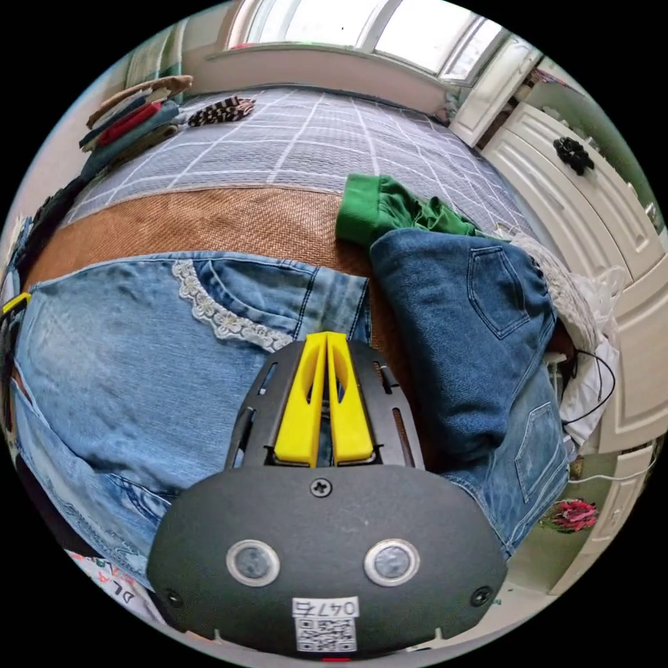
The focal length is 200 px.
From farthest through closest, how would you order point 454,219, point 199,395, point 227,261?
1. point 454,219
2. point 227,261
3. point 199,395

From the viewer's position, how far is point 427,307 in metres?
0.235

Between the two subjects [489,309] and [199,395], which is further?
[489,309]

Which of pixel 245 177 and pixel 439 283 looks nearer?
pixel 439 283

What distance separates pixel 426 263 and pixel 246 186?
0.428 meters

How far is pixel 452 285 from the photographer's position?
252mm

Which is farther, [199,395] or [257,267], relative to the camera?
[257,267]

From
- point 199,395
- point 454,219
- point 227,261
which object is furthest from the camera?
point 454,219

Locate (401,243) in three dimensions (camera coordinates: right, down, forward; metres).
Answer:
(0.091, -0.136, 0.246)

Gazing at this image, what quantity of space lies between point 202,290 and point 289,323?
5.68 inches

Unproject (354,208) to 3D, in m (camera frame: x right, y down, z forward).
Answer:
(0.030, -0.225, 0.288)

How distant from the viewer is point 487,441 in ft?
0.653

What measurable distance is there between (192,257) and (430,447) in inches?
19.28

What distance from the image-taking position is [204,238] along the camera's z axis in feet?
0.945

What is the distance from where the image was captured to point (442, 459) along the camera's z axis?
23.7 cm

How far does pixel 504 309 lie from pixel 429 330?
0.201 m

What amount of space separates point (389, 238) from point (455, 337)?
16.5 centimetres

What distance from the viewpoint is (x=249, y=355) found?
0.234 metres

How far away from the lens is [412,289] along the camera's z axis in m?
0.240

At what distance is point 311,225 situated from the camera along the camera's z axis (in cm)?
33.8

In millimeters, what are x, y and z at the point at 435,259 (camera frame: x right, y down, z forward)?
(143, -117, 248)

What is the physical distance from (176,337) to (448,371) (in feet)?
1.167

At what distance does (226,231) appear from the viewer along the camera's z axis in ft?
0.988
